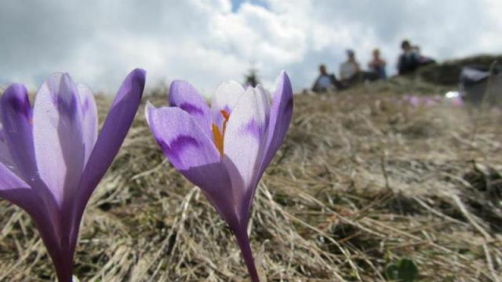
> I'm curious how wide the orange stamen located at (218, 133) is. (Unit: cm) Digits only.
0.3
> Does the white and purple petal located at (58, 136) surpass 3 cm in width? True or false?
false
> Okay, and how long is the purple streaked petal located at (109, 142) in cm? Digits only.
4.8
